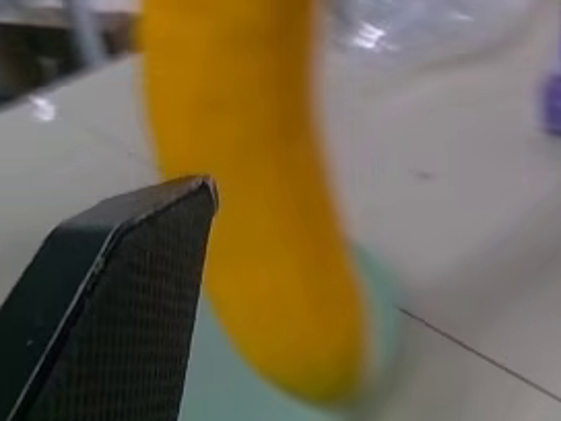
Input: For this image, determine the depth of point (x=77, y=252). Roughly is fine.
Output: Roughly 7cm.
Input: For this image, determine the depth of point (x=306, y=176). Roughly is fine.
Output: Roughly 18cm.
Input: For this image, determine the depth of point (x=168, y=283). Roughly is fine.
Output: Roughly 9cm.
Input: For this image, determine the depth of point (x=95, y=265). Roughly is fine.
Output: Roughly 7cm.
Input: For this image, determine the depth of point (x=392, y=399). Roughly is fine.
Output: Roughly 35cm.
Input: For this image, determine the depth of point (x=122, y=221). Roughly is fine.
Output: Roughly 8cm.
